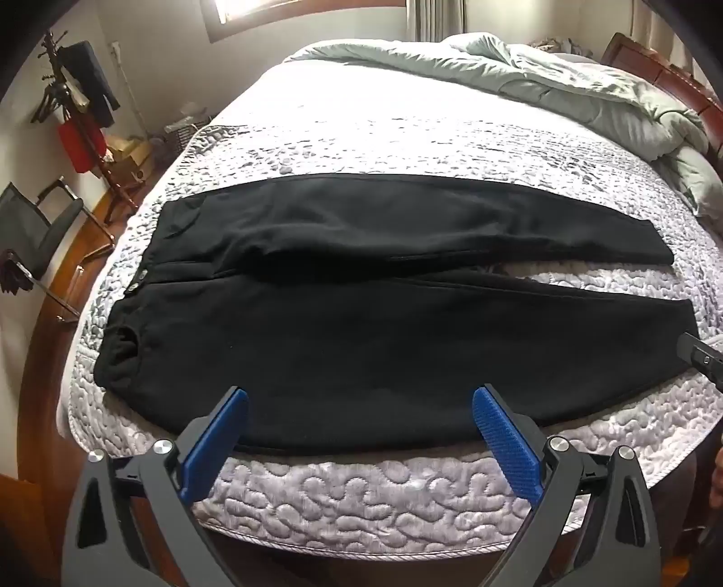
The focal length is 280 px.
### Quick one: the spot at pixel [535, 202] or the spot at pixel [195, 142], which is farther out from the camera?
The spot at pixel [195, 142]

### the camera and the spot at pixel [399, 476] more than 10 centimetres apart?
Yes

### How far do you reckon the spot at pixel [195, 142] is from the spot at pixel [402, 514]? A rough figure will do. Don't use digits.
Seventy-eight centimetres

